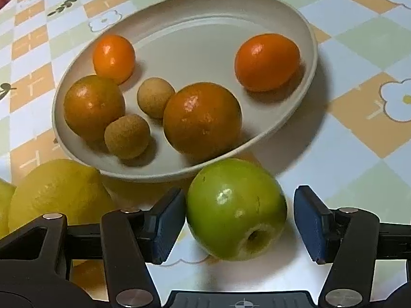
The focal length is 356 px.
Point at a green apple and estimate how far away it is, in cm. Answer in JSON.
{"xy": [236, 214], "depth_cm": 12.6}
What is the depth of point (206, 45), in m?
0.290
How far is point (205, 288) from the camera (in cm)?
16.1
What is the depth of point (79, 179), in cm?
16.5
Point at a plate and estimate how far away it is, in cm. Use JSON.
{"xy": [209, 16], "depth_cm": 30.9}
